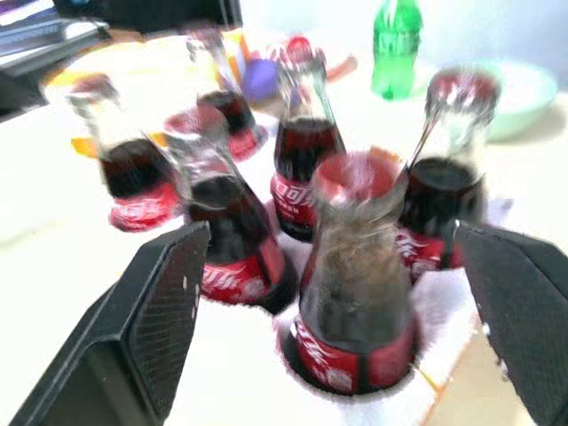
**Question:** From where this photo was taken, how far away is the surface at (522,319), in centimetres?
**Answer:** 7.2 centimetres.

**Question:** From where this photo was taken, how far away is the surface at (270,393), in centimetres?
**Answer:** 14.8 centimetres.

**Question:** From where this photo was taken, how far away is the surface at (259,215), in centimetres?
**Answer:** 18.9 centimetres.

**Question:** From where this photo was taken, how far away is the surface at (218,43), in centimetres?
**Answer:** 27.7 centimetres.

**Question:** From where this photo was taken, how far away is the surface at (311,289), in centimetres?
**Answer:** 14.1 centimetres.

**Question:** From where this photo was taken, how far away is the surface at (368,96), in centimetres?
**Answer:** 56.6 centimetres.

